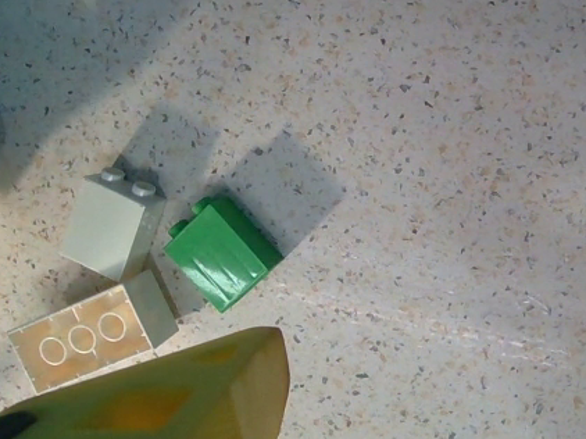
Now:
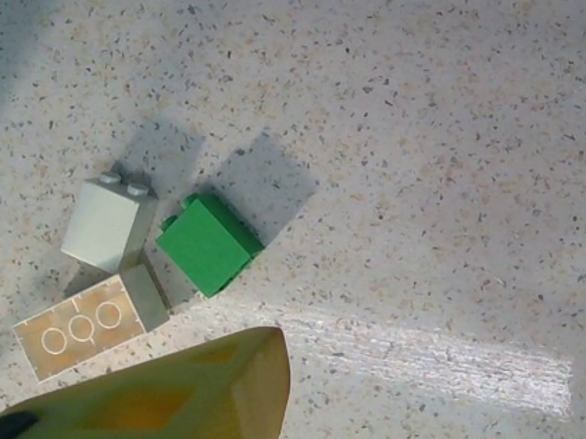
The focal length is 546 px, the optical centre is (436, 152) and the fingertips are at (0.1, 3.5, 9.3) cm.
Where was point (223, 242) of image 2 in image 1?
[236, 250]
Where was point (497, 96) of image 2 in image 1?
[554, 102]
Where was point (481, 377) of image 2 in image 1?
[518, 408]
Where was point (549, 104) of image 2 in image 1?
out of view
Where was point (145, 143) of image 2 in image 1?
[151, 136]
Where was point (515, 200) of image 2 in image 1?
[567, 220]
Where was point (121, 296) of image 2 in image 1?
[125, 307]
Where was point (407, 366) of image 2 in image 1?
[437, 391]
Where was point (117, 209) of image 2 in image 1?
[120, 210]
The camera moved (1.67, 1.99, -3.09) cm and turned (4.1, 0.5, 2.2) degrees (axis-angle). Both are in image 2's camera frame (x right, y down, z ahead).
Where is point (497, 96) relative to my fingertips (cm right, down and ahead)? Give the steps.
In image 1: (554, 102)
Lens distortion: small
Corrected for the turn = (554, 102) rotated by (-4.1, -0.5, -2.2) degrees = (547, 137)
Shift in x = 547 - 497 = 50 px
Pixels from centre = 547 - 436 = 111 px
Depth = (focal length * move right - pixels from centre * move ahead) / shift = (546 * 1.67 - 111 * (-3.09)) / 50 = (911.82 - (-342.99)) / 50 = 1254.81 / 50 = 25.1 cm
Right of the camera = (x - centre x) * depth / focal length = (497 - 436) * 25.1 / 546 = 2.8 cm
Down from the camera = (y - centre y) * depth / focal length = (96 - 152) * 25.1 / 546 = -2.6 cm
From the fingertips = (right, down, depth) - fingertips = (2.8, -2.6, 25.1) - (0.1, 3.5, 9.3) = (2.7, -6.1, 15.8) cm
Between the fingers? no
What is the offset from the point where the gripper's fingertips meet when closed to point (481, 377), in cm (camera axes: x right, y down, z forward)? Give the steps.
In image 1: (518, 408)
Lens distortion: small
Corrected for the turn = (518, 408) rotated by (-4.1, -0.5, -2.2) degrees = (527, 454)
Shift in y = 454 - 377 = 77 px
Pixels from centre = 454 - 152 = 302 px
Depth = (focal length * move down - pixels from centre * move ahead) / shift = (546 * 1.99 - 302 * (-3.09)) / 77 = (1086.54 - (-933.18)) / 77 = 2019.72 / 77 = 26.2 cm
Right of the camera = (x - centre x) * depth / focal length = (481 - 436) * 26.2 / 546 = 2.2 cm
Down from the camera = (y - centre y) * depth / focal length = (377 - 152) * 26.2 / 546 = 10.8 cm
From the fingertips = (right, down, depth) - fingertips = (2.2, 10.8, 26.2) - (0.1, 3.5, 9.3) = (2.1, 7.3, 16.9) cm
Between the fingers? no
